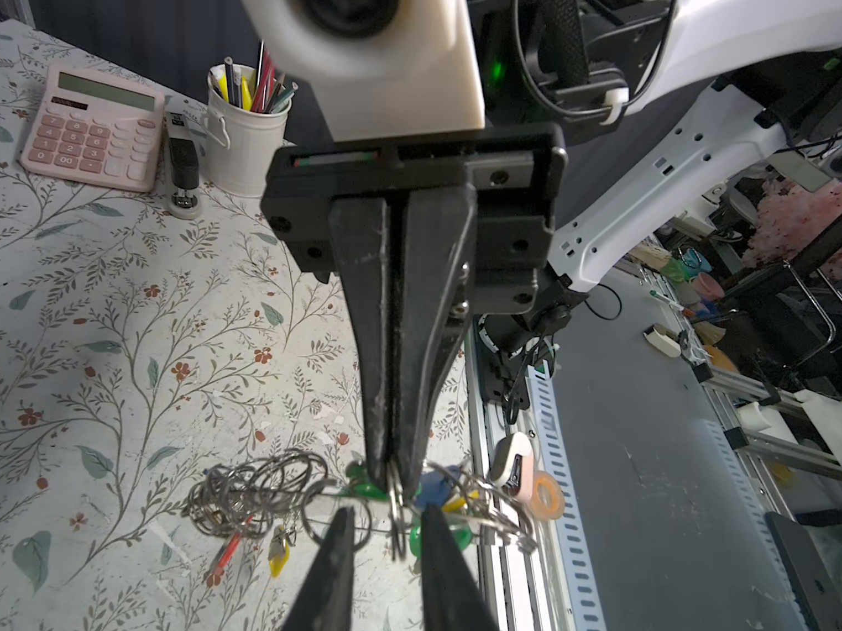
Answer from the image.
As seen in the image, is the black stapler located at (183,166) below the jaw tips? no
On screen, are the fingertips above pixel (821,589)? yes
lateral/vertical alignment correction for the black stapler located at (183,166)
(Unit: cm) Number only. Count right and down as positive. [-21.7, -4.0]
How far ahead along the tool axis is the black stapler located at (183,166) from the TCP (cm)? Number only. 37.5
